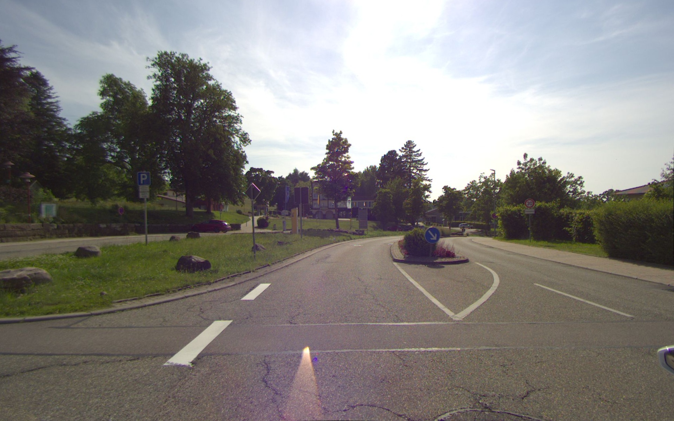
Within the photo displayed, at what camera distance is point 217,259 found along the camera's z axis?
9.65 metres

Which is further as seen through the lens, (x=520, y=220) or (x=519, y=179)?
(x=519, y=179)

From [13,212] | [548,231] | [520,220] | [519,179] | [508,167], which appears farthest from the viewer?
[508,167]

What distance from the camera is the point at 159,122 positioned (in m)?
37.8

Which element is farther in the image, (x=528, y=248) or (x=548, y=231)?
(x=548, y=231)

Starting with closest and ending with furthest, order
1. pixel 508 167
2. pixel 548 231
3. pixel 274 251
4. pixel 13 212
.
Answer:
pixel 274 251 → pixel 13 212 → pixel 548 231 → pixel 508 167

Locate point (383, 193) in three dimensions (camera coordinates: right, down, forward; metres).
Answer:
(10.14, -4.40, 78.93)

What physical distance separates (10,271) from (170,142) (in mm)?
36639

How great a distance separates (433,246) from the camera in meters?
14.2

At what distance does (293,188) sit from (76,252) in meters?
13.4

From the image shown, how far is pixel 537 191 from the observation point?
35.8 m

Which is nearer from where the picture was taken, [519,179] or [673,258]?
[673,258]

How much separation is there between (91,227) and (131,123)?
62.8ft

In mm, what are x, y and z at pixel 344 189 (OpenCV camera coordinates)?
(487, -2306, 35454)

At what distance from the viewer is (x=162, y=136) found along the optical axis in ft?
125

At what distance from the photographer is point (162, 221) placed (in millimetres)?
36532

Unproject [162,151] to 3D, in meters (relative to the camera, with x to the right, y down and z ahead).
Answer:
(-20.11, -6.70, 39.17)

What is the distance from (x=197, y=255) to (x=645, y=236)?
14562mm

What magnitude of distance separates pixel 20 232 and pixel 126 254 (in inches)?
541

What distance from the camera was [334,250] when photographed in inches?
618

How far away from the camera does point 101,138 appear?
59800mm

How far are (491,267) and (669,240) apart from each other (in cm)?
612

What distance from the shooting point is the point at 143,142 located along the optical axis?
41832mm
